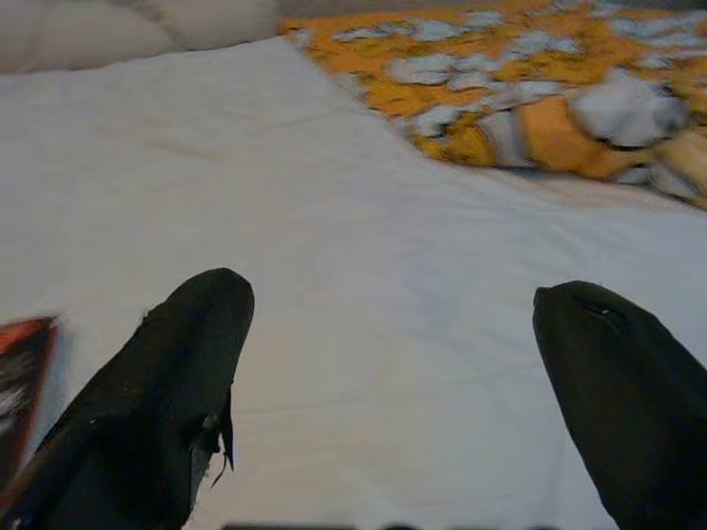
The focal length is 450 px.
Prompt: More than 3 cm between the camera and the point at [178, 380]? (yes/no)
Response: Yes.

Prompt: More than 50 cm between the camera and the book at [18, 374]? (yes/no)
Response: No.

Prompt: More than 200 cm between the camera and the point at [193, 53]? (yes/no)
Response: No.

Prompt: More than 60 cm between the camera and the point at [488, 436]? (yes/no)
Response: No.

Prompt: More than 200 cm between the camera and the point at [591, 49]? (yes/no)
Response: No.

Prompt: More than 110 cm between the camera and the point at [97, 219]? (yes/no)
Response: No.

